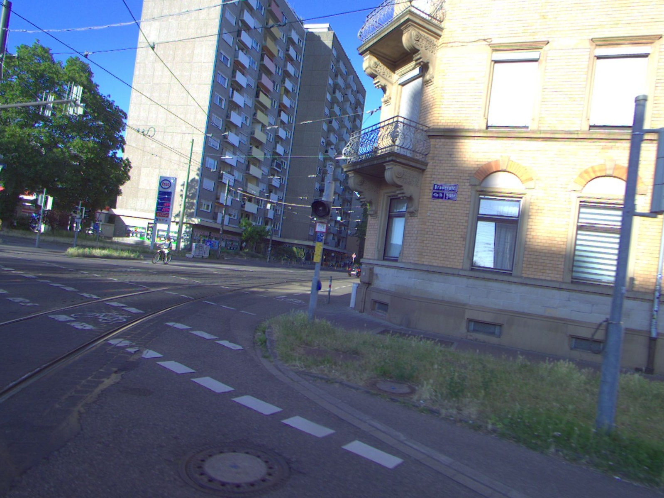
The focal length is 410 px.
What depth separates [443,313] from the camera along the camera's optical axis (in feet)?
33.9

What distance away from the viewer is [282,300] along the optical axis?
14582 mm

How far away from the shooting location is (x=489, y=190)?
10.2 metres

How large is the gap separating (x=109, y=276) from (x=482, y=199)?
1304 centimetres

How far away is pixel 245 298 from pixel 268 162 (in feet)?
195

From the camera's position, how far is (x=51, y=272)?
1436cm

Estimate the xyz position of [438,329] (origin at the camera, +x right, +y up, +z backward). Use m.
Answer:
(2.76, -2.00, -10.36)

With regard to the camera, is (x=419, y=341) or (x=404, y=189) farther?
(x=404, y=189)

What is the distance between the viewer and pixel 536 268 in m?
9.65

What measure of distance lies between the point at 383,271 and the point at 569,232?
4.97 meters

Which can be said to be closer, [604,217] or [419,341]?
[419,341]

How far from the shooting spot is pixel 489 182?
1029cm

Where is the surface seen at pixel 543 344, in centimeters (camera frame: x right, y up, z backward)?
(500, -218, -940)

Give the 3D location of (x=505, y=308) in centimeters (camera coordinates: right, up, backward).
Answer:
(429, -142, -985)

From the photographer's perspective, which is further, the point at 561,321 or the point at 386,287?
the point at 386,287

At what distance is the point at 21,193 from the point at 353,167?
121 ft

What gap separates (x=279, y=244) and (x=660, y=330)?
2793 inches

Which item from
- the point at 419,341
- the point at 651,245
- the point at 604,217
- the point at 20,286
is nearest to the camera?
the point at 419,341

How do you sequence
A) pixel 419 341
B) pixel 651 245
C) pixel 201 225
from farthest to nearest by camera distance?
pixel 201 225
pixel 651 245
pixel 419 341

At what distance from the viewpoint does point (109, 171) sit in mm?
37706

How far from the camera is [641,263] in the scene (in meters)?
8.85

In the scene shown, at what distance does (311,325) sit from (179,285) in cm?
865

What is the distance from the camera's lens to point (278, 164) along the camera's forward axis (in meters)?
72.7
